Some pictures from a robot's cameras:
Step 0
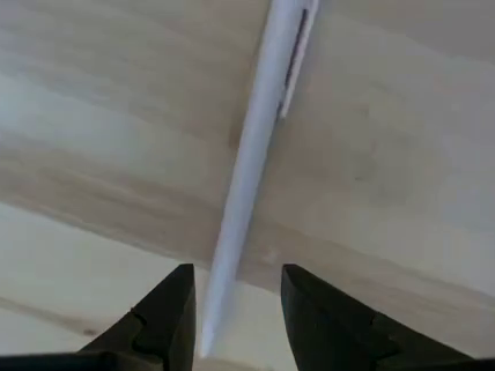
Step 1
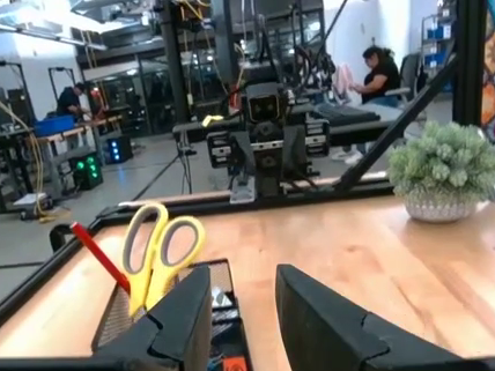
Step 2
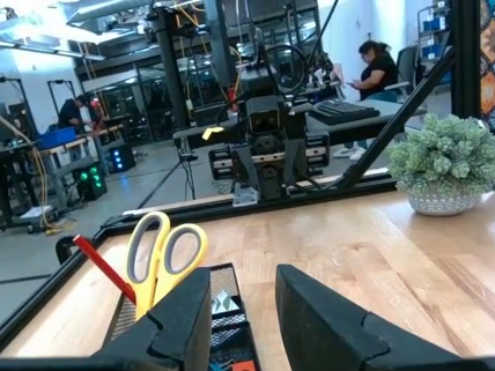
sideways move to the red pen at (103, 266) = Left by 9.4 cm
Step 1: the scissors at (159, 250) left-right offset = Left by 5.1 cm
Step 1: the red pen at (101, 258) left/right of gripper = Left
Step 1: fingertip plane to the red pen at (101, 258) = 17.8 cm
